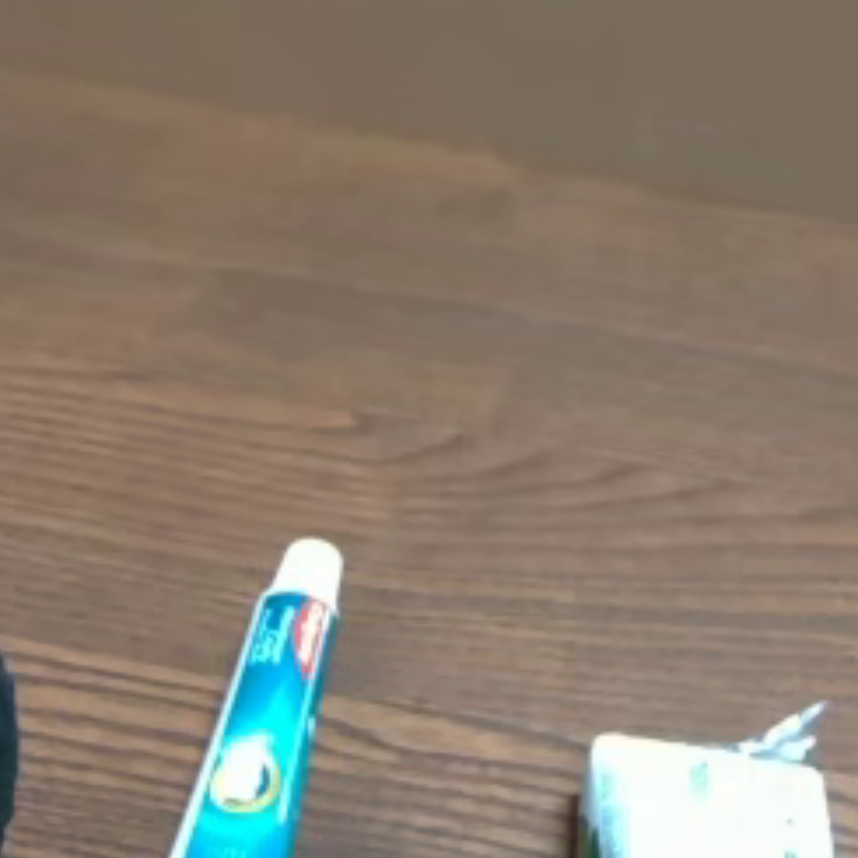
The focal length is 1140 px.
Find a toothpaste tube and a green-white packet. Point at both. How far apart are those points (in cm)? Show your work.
Toothpaste tube: at (267, 709), depth ≈ 26.8 cm
Green-white packet: at (702, 849), depth ≈ 24.5 cm
Gap in the image plane ≈ 10.3 cm
Depth gap = 26.8 - 24.5 = 2.3 cm
Straight-line distance = sqrt(gap in the image plane^2 + depth gap^2) = sqrt(10.3^2 + 2.3^2) = 10.6 cm
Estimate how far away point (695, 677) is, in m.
0.33
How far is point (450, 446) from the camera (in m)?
0.40
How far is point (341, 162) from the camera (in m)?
0.58
